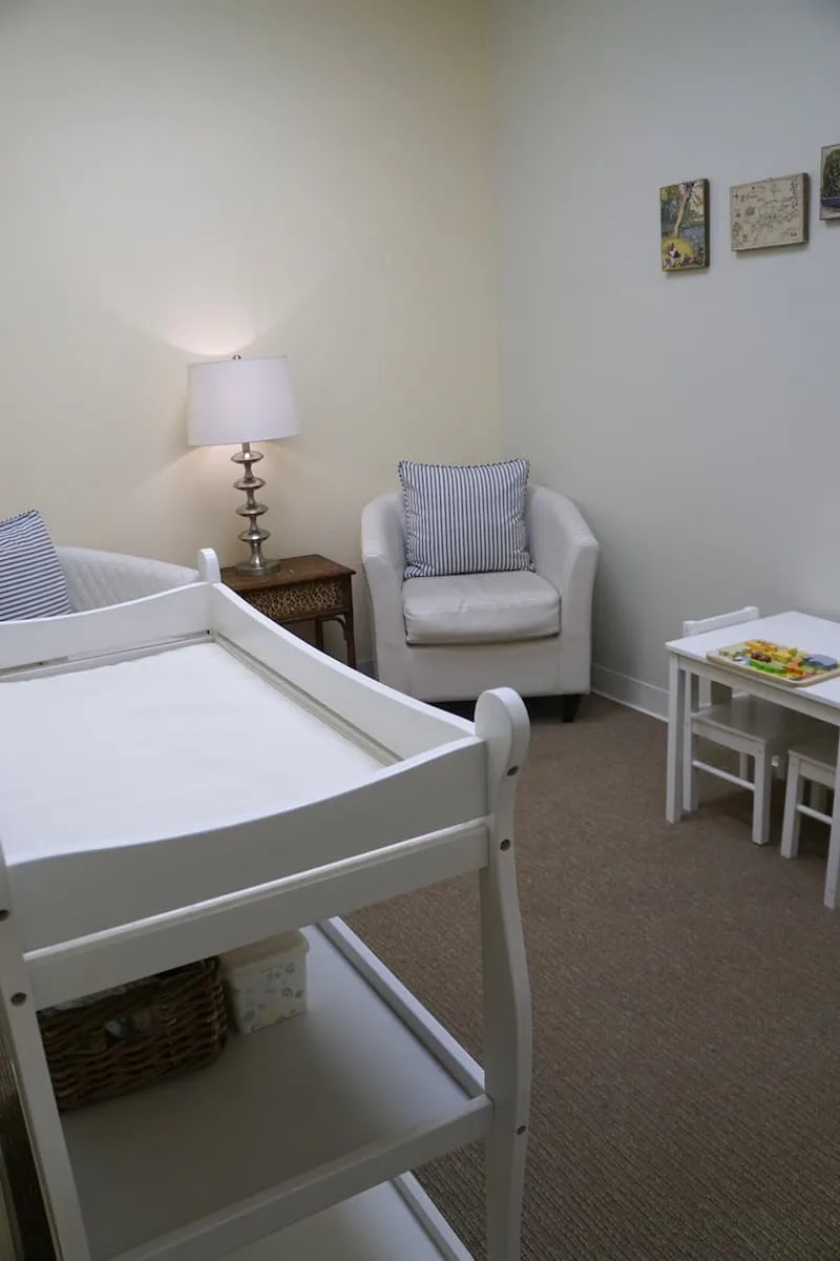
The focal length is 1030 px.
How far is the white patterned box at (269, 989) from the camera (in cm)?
157.0
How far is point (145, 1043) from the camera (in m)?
1.44
